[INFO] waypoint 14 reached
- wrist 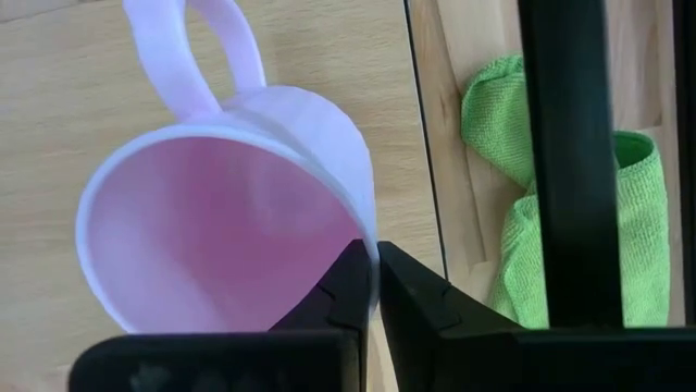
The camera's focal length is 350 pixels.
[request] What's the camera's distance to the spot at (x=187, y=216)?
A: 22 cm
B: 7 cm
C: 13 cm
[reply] C
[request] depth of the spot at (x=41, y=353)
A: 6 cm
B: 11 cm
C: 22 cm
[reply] C
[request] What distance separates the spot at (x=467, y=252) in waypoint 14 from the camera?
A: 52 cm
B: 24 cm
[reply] B
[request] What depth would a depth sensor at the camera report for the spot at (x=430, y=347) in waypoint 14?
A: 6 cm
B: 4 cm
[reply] A
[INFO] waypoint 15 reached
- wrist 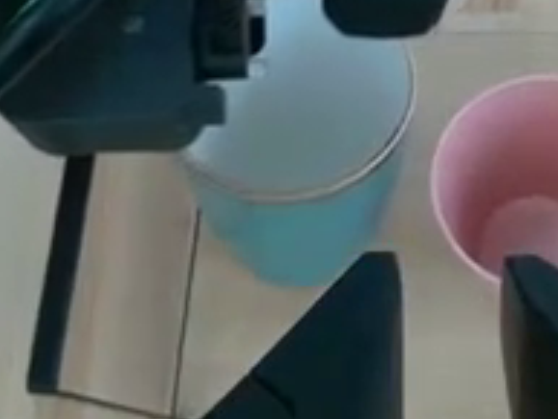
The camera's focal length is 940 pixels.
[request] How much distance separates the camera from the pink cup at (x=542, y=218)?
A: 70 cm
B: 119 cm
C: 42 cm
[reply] C
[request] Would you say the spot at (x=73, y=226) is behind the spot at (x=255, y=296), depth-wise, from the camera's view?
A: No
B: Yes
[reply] A
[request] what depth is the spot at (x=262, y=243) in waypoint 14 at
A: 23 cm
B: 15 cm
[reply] B
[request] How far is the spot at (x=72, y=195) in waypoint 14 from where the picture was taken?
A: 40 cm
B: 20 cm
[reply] B
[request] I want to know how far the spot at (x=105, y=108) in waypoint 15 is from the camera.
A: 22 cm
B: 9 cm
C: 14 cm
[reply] A
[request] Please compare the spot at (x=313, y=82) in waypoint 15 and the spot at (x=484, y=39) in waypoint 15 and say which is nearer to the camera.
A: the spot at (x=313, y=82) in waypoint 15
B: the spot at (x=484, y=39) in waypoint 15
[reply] A
